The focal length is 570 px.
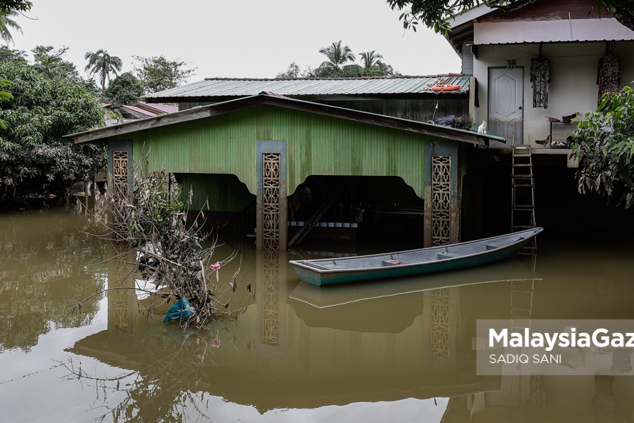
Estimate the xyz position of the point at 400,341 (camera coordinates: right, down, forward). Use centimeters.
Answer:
(110, 171, 743)

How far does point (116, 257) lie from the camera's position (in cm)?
1138

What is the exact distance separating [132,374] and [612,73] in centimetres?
1292

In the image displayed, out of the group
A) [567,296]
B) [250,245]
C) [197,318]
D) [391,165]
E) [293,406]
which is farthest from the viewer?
[250,245]

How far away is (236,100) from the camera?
1234cm

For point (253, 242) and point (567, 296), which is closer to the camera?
point (567, 296)

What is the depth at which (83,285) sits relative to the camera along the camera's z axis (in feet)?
34.1

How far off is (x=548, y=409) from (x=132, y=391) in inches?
161

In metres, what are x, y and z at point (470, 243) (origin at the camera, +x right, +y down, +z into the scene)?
(3.22, 0.66, 11.69)

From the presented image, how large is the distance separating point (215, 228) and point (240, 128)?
4.52m

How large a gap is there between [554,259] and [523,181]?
17.1ft

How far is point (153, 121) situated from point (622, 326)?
34.1 feet

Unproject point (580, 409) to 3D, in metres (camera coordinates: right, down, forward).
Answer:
(2.51, 1.89, 5.26)

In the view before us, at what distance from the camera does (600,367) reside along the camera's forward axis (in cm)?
630

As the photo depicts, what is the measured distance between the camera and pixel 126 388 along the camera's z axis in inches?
232

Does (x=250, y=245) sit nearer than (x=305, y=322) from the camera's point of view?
No

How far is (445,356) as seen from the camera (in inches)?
269

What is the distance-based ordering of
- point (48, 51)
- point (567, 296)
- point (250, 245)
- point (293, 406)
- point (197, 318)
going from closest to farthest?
point (293, 406) < point (197, 318) < point (567, 296) < point (250, 245) < point (48, 51)

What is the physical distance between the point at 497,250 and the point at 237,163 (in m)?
6.13

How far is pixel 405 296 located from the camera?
957 cm

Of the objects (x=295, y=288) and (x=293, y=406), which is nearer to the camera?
(x=293, y=406)

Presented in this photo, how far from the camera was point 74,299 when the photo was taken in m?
9.46

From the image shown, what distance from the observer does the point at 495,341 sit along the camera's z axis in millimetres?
7344
